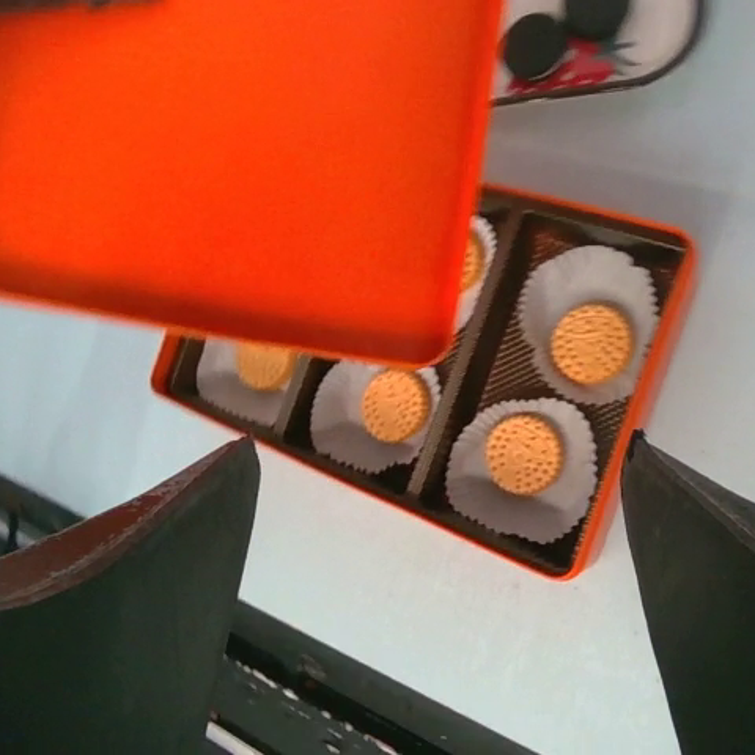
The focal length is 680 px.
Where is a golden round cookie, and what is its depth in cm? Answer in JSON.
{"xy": [526, 455], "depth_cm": 40.9}
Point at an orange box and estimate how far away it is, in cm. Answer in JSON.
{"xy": [405, 486], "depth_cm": 42.2}
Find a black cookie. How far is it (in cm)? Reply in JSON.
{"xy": [535, 46], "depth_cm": 45.1}
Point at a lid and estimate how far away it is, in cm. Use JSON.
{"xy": [202, 164], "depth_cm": 26.8}
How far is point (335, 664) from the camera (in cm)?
45.5
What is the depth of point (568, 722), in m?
0.396
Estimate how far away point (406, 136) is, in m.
0.286
